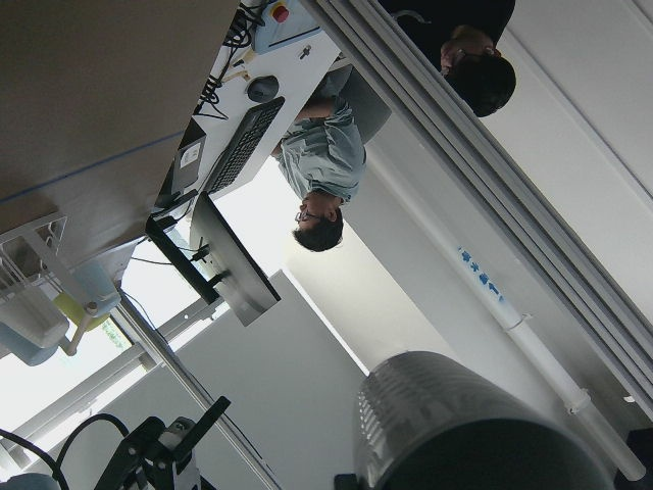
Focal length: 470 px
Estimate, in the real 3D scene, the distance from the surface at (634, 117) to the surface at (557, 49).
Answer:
45cm
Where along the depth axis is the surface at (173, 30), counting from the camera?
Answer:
60cm
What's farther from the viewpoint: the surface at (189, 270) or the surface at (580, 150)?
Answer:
the surface at (580, 150)
